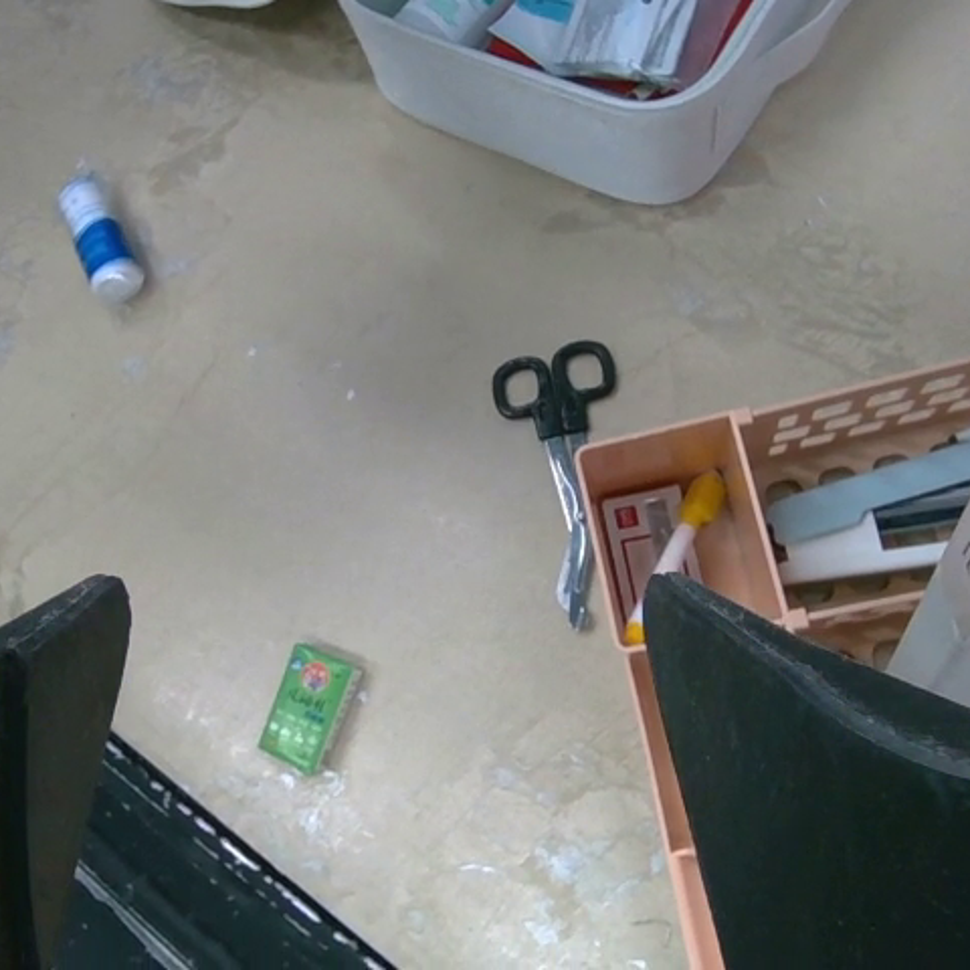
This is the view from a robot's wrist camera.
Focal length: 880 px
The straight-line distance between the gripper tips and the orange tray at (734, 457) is 246mm.
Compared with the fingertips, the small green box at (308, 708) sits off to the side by 42mm to the left.
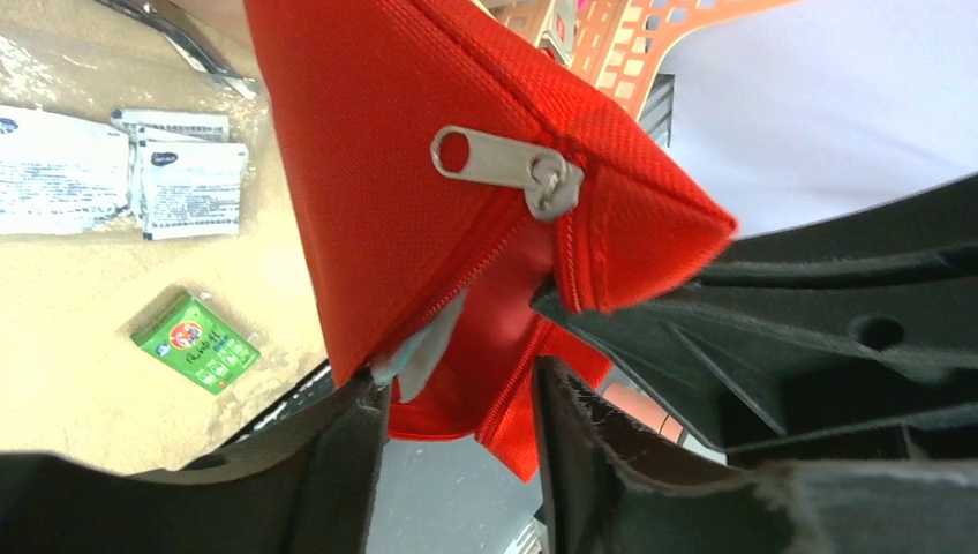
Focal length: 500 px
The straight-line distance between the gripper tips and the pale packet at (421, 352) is 20mm.
